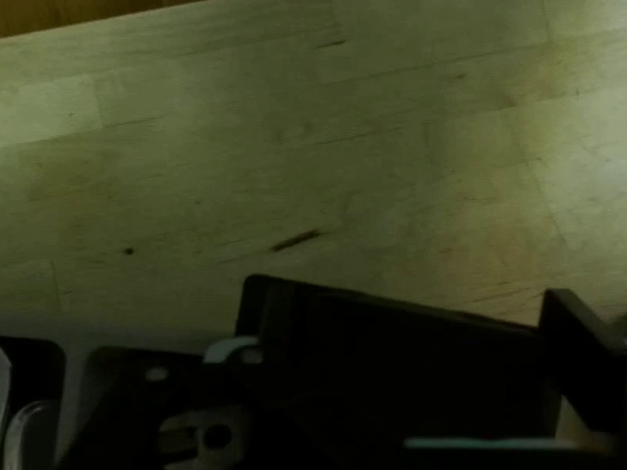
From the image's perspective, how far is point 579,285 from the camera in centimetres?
23.0

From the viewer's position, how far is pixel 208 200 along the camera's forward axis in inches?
9.01

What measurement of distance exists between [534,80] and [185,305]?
16.8 cm

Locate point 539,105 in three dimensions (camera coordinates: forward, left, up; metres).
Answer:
(0.236, -0.092, 0.053)

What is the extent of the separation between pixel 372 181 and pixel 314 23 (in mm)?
69

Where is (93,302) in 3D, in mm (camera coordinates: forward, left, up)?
(224, 87, -27)

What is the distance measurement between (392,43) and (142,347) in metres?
0.15

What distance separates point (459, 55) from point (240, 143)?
97 mm

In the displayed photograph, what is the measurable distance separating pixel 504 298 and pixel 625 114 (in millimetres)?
91

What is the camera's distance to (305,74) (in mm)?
234

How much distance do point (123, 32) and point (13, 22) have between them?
1.12 m

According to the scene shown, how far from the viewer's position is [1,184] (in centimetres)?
22.8

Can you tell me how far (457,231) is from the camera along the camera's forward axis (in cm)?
23.0

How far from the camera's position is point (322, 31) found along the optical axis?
23.6cm

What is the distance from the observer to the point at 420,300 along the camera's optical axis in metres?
0.23

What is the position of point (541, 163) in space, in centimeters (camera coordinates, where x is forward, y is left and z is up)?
(23.4, -9.3, 2.9)

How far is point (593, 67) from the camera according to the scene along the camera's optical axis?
238mm

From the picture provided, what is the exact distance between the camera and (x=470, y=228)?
0.757ft
